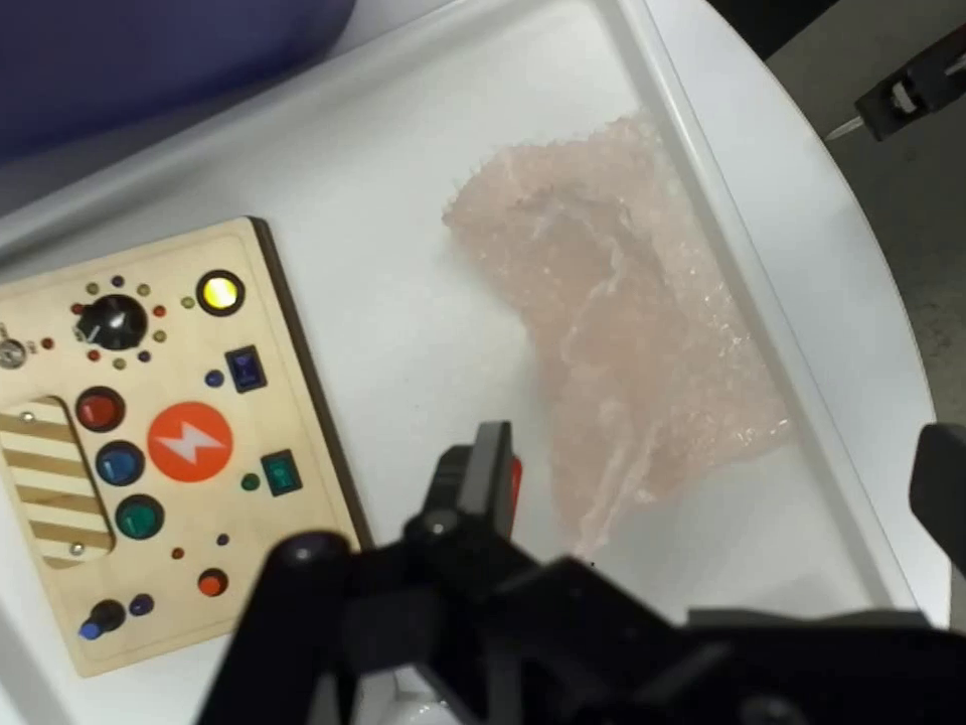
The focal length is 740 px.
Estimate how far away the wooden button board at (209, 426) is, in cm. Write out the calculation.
Real size ≈ 15.9 cm
Edge pixels: (10, 493), (320, 390)
Apparent size = √((320 - 10)² + (493 - 390)²) = 327 px
Distance from the camera = focal length · real size / apparent size = 740 · 15.9 / 327 = 36.0 cm
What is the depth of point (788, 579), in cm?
42.2
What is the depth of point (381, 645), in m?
0.112
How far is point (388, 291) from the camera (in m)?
0.394
